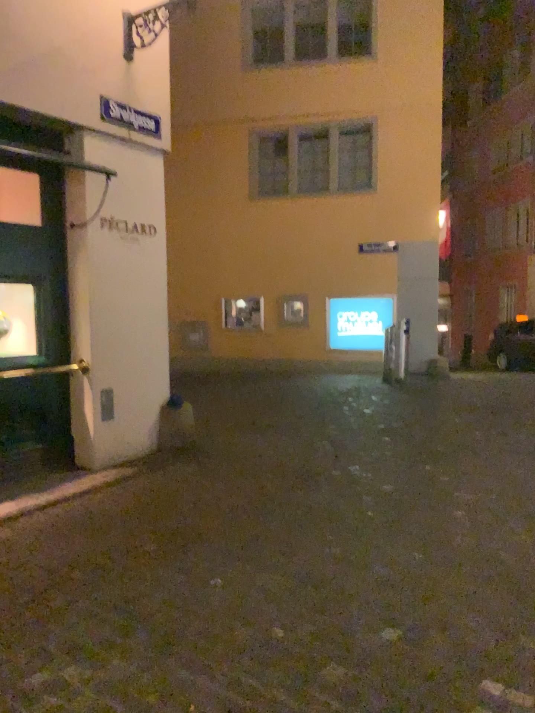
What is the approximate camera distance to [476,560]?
3326 millimetres

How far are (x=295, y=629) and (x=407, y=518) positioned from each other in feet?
5.12

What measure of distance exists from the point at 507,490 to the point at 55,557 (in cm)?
322

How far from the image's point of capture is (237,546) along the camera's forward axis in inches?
144

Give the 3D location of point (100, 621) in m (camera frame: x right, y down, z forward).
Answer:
(-0.79, 1.30, 2.83)

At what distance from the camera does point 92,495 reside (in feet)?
15.1

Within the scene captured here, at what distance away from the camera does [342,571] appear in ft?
10.7

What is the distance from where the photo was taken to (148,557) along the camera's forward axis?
11.6ft

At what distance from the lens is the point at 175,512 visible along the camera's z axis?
426cm

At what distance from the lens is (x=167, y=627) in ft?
9.03

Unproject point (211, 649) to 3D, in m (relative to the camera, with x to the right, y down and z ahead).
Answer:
(-0.23, 1.29, 2.55)

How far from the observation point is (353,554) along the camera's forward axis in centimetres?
346

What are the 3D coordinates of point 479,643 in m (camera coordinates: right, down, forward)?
(0.91, 1.26, 2.54)

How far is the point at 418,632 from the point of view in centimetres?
263
